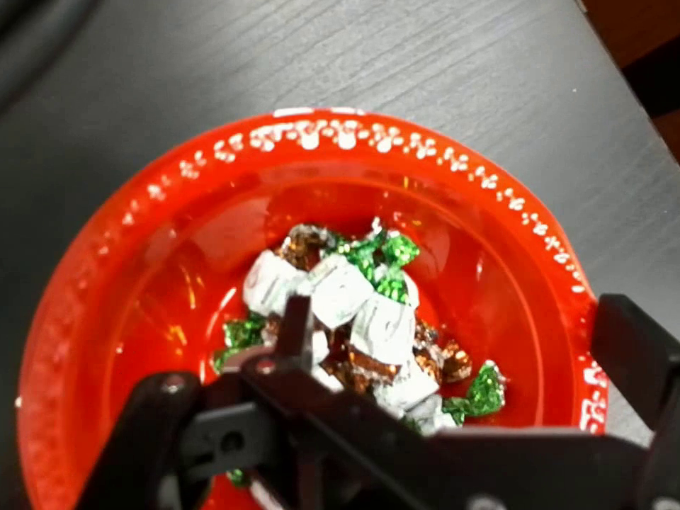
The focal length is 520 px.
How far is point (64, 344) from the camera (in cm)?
14.0
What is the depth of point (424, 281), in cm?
20.0
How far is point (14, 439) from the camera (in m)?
0.20
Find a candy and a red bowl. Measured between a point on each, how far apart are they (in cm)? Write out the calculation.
Candy: pixel (274, 278), depth ~ 18.1 cm
Red bowl: pixel (334, 167), depth ~ 15.7 cm
Difference in the image plane ~ 4.1 cm
Depth difference = 18.1 - 15.7 = 2.4 cm
Distance = sqrt(difference in the image plane**2 + depth difference**2) = sqrt(4.1**2 + 2.4**2) = 4.8 cm
